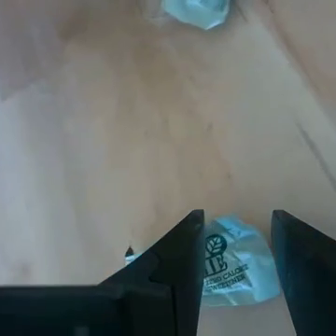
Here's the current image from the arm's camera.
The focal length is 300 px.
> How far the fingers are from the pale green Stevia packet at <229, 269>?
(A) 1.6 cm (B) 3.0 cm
A
